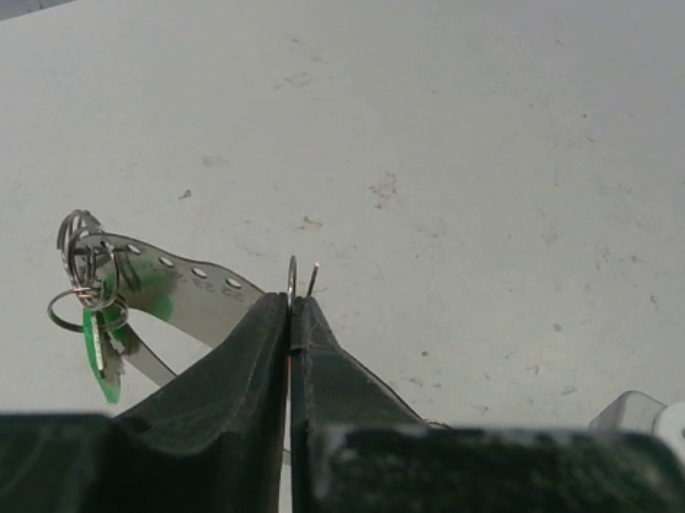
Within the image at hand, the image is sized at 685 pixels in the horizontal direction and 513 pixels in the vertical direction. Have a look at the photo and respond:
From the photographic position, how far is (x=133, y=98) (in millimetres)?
527

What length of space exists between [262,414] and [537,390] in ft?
1.131

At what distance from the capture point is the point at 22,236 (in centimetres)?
44.1

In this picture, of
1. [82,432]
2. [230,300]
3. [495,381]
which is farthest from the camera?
[495,381]

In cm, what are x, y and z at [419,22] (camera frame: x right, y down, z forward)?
(7.5, -23.0, 61.3)

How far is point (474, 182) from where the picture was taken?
0.501 metres

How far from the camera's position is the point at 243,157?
49.9 cm

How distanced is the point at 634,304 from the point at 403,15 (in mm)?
353

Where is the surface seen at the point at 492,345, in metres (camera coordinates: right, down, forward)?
(0.098, 0.058, 0.421)

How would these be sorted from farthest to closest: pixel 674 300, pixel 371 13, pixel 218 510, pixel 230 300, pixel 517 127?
pixel 371 13 → pixel 517 127 → pixel 674 300 → pixel 230 300 → pixel 218 510

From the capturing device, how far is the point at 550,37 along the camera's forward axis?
0.614 metres

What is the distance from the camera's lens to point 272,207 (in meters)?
0.473

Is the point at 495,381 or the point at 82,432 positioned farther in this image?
the point at 495,381

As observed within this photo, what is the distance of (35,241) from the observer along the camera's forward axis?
0.439 m

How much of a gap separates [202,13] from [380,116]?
0.216 metres

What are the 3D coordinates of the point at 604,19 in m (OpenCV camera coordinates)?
(0.263, -0.239, 0.635)

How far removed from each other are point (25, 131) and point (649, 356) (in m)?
0.497

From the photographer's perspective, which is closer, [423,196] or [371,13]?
[423,196]

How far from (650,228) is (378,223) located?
0.681 ft

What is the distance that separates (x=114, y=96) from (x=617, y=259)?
425mm

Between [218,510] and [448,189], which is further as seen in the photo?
[448,189]

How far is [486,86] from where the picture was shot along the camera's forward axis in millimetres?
567

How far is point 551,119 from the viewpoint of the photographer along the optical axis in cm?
54.7
